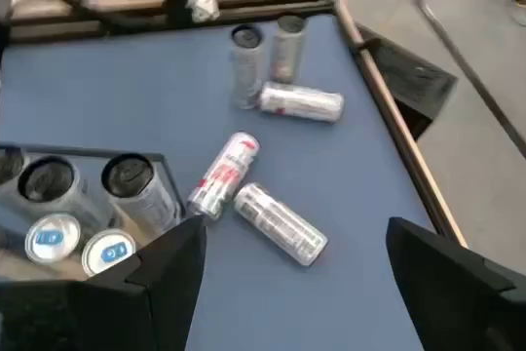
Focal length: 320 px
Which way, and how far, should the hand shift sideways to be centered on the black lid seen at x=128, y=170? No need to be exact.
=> 16 centimetres left
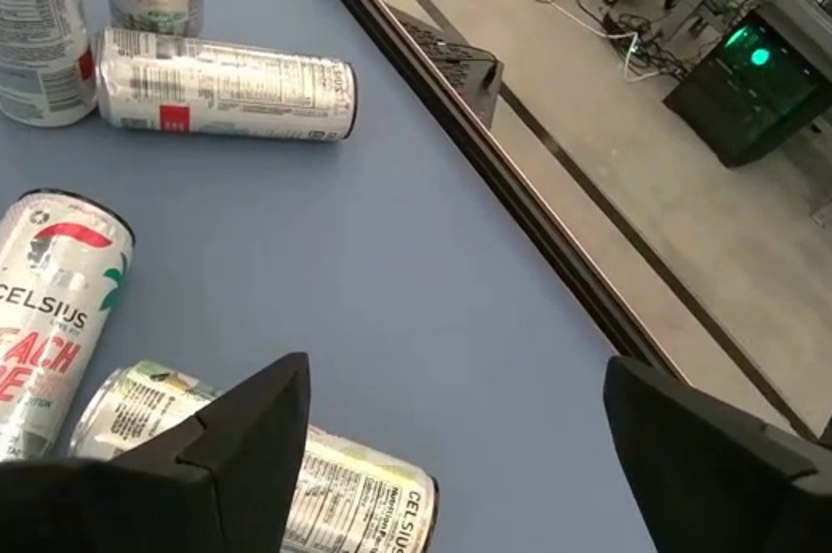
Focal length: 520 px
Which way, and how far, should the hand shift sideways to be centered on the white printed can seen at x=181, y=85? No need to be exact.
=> 16 centimetres left
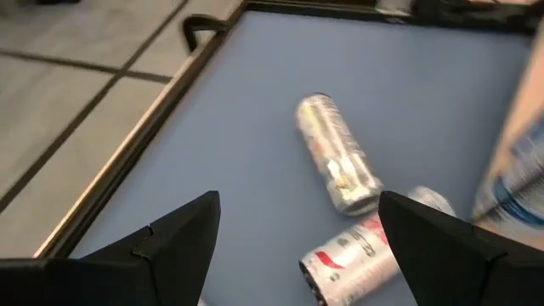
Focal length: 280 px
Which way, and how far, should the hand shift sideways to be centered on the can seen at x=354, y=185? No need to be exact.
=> 7 centimetres right
